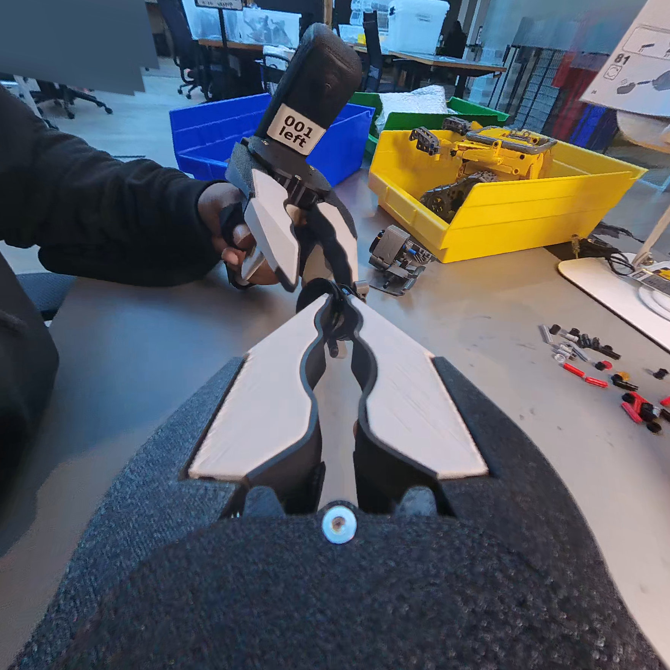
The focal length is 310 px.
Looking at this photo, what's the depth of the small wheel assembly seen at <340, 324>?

about 14.0 centimetres

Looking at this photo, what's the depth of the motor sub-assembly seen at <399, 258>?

about 35.7 centimetres

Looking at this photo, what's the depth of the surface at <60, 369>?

about 24.1 centimetres

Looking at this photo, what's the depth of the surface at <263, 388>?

about 8.5 centimetres

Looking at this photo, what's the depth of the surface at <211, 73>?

about 263.8 centimetres

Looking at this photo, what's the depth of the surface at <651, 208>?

about 248.6 centimetres

